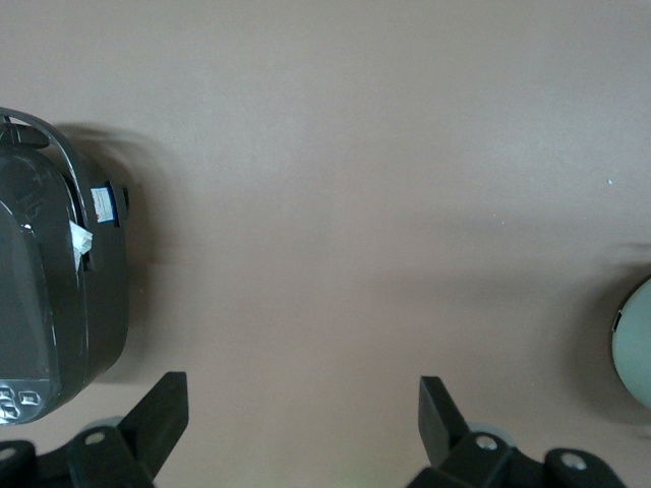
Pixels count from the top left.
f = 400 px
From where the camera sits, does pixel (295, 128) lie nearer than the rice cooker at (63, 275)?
no
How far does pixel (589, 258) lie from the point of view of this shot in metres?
Pixel (589, 258) lies at roughly 0.590 metres from the camera.
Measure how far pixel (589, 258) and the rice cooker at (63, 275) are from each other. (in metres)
The vector from pixel (589, 258) to the rice cooker at (63, 275) has a length of 0.719 metres.
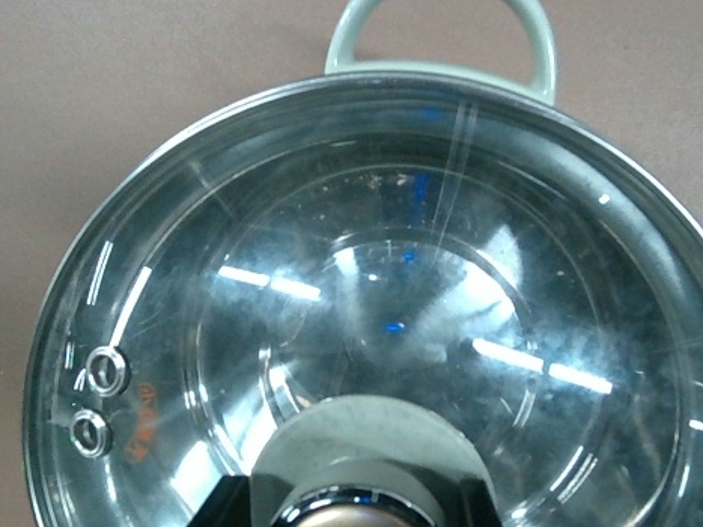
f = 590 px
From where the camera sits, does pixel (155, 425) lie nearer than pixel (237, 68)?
yes
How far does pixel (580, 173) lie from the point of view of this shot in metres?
Pixel (580, 173) lies at roughly 0.163 metres from the camera.
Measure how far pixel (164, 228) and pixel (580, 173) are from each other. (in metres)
The vector from pixel (164, 228) to pixel (580, 173) has a length of 0.126 metres.
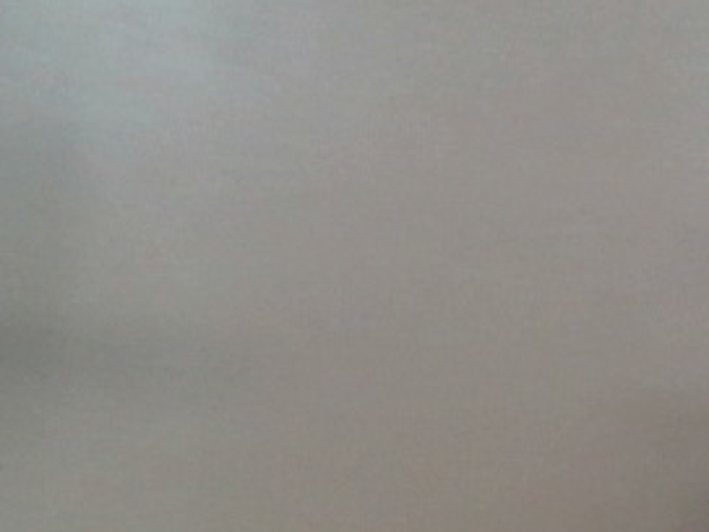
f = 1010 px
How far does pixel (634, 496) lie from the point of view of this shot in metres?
Pixel (634, 496) lies at roughly 0.514 metres from the camera.
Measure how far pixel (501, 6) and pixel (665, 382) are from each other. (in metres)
The vector from pixel (501, 6) to pixel (665, 382) has a length of 0.204 metres.
